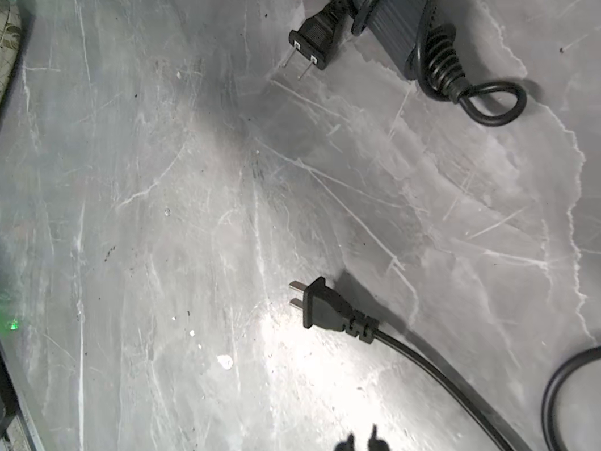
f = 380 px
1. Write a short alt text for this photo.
Black power cords and plugs on a grey marbled surface, seen from above.
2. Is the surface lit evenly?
No, there's a bright glare toward the bottom centre.
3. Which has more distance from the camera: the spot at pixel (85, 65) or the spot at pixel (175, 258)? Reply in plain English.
In this photo, of the spot at pixel (175, 258) and the spot at pixel (85, 65), the more distant one is the spot at pixel (85, 65).
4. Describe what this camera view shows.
Black electrical cords with two-prong plugs lie on a grey, marble-patterned surface. One plug is near the middle with its cord running to the lower right, and another is at the top beside a dark, boxy object and a looped cable. Dark tips poke in at the bottom edge, and a small green light glows at the left.
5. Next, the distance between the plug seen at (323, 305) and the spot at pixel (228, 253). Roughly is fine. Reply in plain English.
The plug seen at (323, 305) and the spot at pixel (228, 253) are 92 millimeters apart.
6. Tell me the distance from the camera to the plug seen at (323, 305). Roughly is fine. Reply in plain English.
Measured from the camera, the plug seen at (323, 305) is 220 millimeters away.
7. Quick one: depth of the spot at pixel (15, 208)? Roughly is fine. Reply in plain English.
The spot at pixel (15, 208) has a depth from the camera of 449 millimeters.
